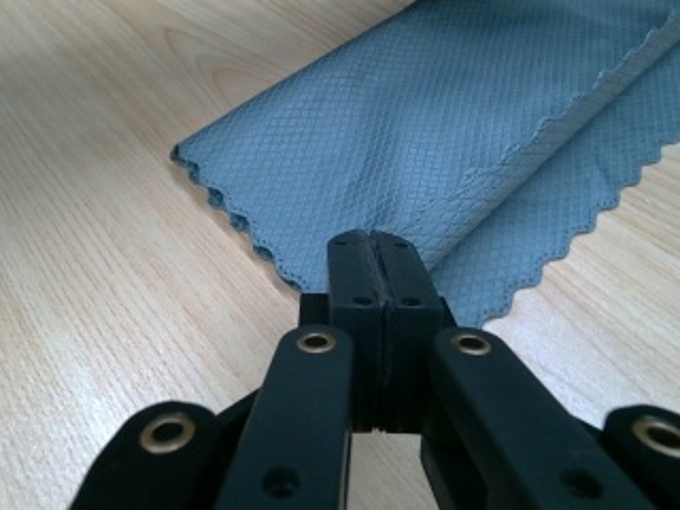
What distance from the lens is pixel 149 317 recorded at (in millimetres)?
131

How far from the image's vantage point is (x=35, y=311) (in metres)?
0.134

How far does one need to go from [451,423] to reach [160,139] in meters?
0.152

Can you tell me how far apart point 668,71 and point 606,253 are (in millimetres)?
99

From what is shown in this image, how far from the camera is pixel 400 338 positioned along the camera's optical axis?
0.076 m

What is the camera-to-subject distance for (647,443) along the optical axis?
0.055 m

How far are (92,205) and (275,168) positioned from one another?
0.211ft

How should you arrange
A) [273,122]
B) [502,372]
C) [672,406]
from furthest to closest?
1. [273,122]
2. [672,406]
3. [502,372]

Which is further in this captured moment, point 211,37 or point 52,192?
point 211,37

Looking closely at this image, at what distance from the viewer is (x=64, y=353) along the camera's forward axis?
0.126 m

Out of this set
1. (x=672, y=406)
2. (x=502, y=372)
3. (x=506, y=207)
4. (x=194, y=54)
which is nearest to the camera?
(x=502, y=372)

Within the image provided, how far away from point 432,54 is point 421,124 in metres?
0.045

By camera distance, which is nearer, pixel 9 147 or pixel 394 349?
pixel 394 349

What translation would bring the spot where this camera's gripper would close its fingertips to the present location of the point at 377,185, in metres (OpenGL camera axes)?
(0.006, 0.029, -0.037)

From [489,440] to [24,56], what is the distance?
25.6 cm

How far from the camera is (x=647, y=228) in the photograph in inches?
5.54

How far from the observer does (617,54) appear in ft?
0.622

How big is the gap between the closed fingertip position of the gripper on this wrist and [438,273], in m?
0.022

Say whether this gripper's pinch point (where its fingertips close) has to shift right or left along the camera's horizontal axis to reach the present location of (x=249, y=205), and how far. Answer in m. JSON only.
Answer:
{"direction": "left", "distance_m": 0.036}

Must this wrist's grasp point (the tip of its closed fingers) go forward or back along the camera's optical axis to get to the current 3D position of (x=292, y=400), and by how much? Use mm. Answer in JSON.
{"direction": "back", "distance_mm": 54}

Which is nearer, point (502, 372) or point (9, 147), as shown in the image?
point (502, 372)

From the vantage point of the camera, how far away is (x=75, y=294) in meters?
0.137

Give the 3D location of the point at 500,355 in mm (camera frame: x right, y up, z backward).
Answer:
(23, -15, -68)

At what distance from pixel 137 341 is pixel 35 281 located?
4.3 centimetres

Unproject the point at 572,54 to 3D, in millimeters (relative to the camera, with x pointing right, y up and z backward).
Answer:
(96, 83, -192)

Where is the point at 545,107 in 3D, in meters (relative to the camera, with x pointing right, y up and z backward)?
(0.076, 0.055, -0.173)

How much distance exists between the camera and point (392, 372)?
0.077 metres
